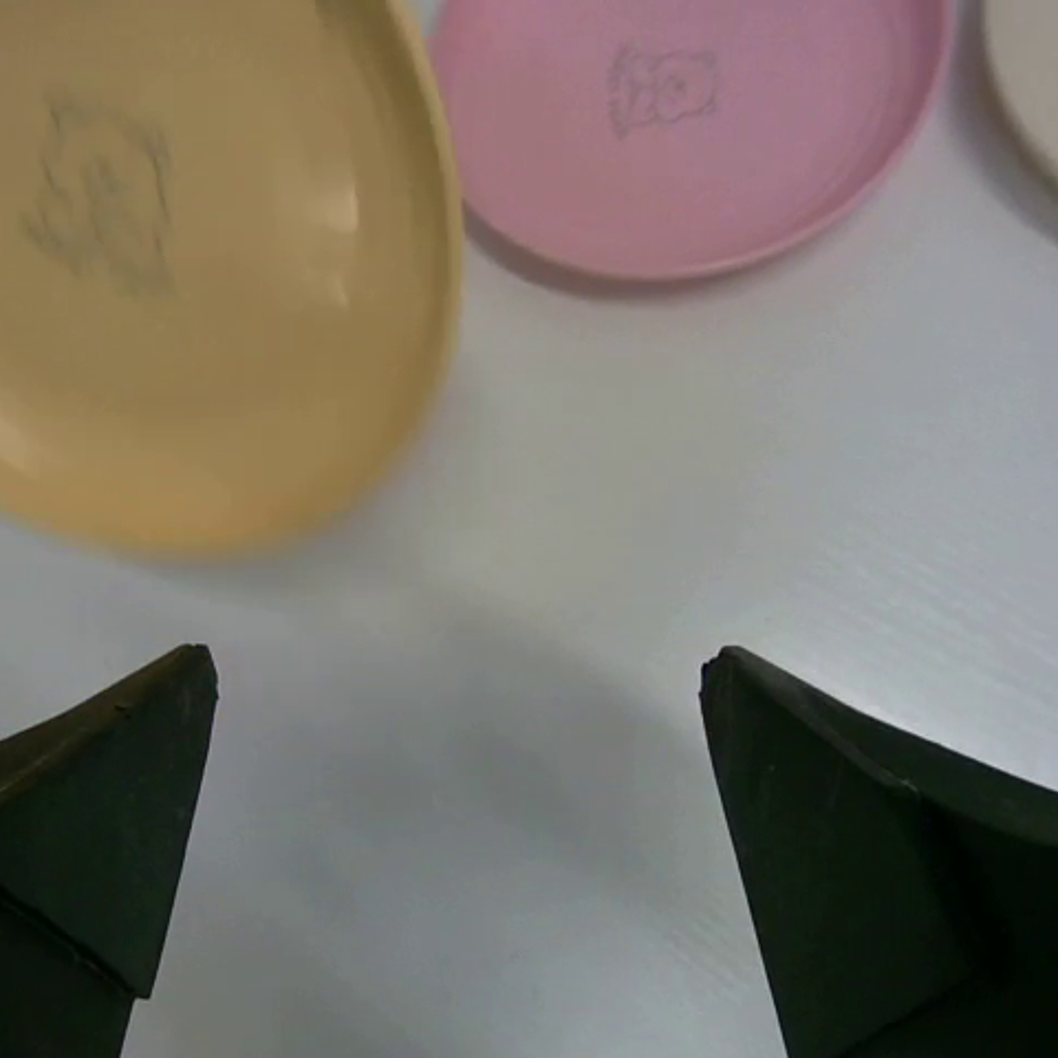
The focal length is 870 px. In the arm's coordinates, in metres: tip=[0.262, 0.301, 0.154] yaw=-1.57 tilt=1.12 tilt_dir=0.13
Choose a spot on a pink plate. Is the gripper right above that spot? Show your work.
Pink plate: pixel (699, 122)
Spot straight below the gripper: (580, 715)
Gap right in the picture ≈ 0.057 m
Gap up in the picture ≈ 0.231 m
Picture right, in the arm's axes = (cos(yaw), sin(yaw)) = (cos(-1.57), sin(-1.57)) = (0.001, -1.000)
Picture up, in the arm's axes = (-sin(yaw), cos(yaw)) = (1.000, 0.001)
Move = gap right · picture right + gap up · picture up = 0.057 · (0.001, -1.000) + 0.231 · (1.000, 0.001) = (0.231, -0.057) m
Target = tip + move = (0.262, 0.301) + (0.231, -0.057) = (0.493, 0.244) m
Distance to move = √(0.231² + (-0.057)²) = 0.238 m
Lined up (within 0.02 m)? 0.238 ≥ 0.02, so no
